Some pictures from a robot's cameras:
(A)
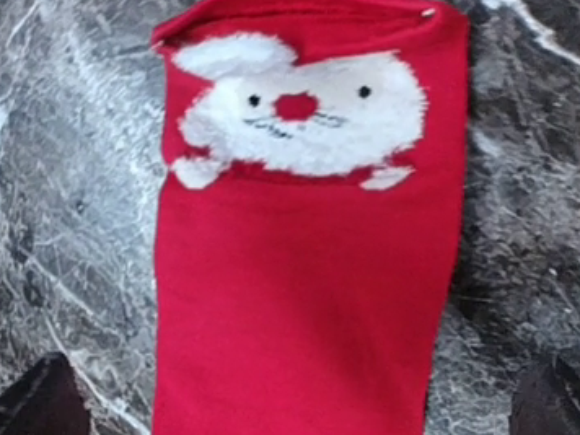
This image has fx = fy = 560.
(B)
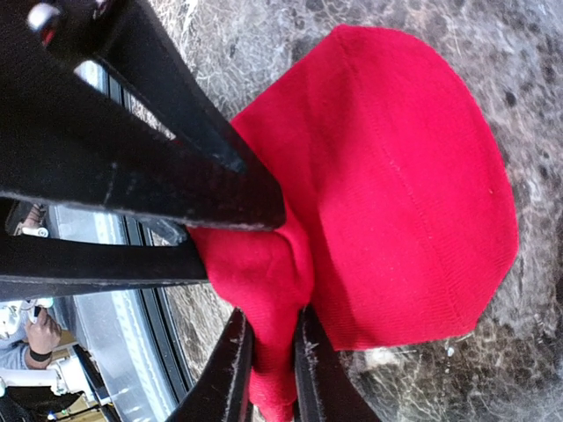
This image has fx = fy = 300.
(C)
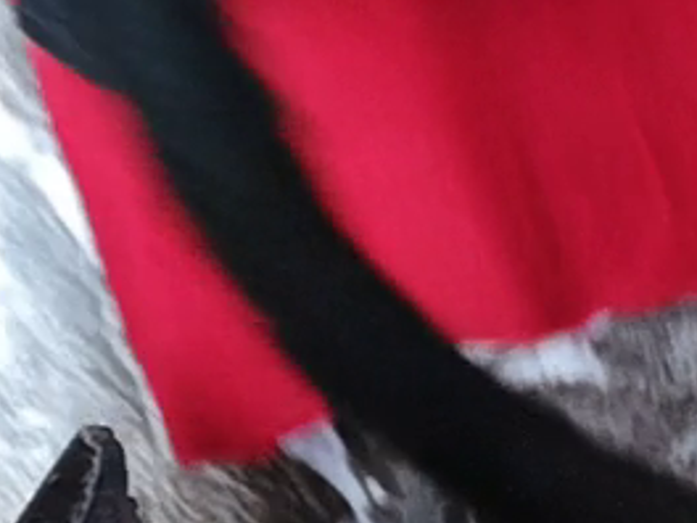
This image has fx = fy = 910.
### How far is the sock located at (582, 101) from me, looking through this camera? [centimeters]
12 cm

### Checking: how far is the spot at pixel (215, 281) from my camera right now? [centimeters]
12 cm

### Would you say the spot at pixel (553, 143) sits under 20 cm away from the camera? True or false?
true

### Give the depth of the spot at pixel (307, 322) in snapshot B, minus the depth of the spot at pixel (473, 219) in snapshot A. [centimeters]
-7 cm

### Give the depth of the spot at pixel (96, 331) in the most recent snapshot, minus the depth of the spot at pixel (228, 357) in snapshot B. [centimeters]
7 cm

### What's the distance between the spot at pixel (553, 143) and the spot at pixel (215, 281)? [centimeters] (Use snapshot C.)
5 cm

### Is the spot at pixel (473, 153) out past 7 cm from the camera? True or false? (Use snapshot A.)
true

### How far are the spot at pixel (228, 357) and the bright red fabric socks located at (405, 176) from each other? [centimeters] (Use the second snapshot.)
5 cm

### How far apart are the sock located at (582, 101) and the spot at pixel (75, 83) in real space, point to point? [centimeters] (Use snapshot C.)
7 cm

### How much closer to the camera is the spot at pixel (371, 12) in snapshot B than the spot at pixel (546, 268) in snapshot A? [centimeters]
7 cm

